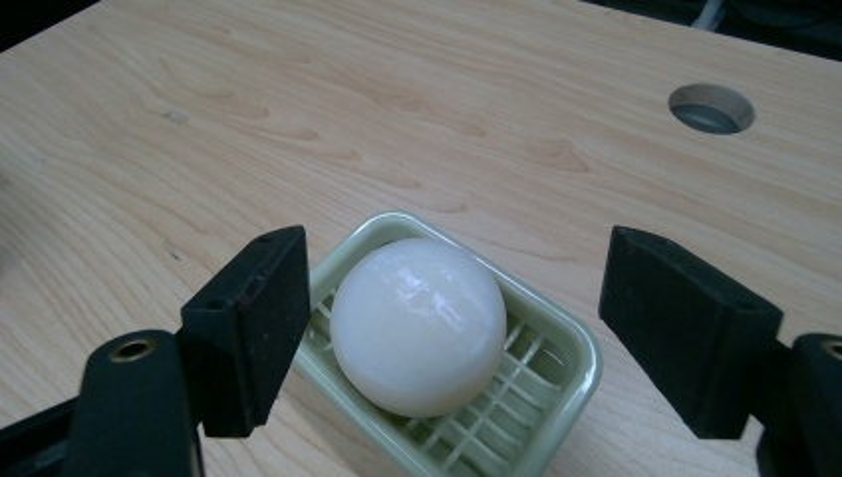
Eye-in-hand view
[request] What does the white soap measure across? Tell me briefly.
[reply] roughly 0.065 meters
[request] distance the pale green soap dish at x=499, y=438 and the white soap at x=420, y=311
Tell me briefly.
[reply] Just about 0.059 meters.
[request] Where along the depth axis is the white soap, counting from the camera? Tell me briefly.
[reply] I'd estimate 0.152 meters.
